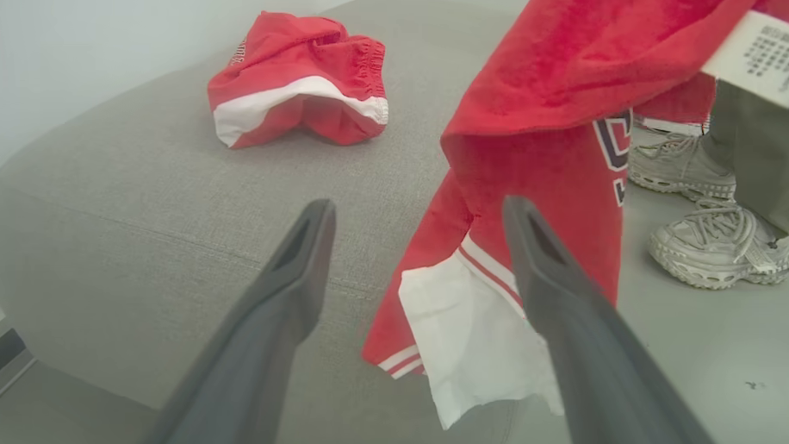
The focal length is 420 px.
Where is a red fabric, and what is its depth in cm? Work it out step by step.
Pixel: (294, 49)
Opposite edges: (210, 80), (380, 76)
Size in the image = sqrt((380 - 210)^2 + (80 - 76)^2) = 170 px
Actual size: about 15.5 cm
Depth = focal length * actual size / size in the image = 420 * 15.5 / 170 = 38.3 cm
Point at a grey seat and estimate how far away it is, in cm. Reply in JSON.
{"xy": [137, 215], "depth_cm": 33.4}
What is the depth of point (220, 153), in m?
0.379
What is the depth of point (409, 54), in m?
0.636
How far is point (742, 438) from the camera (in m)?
0.548
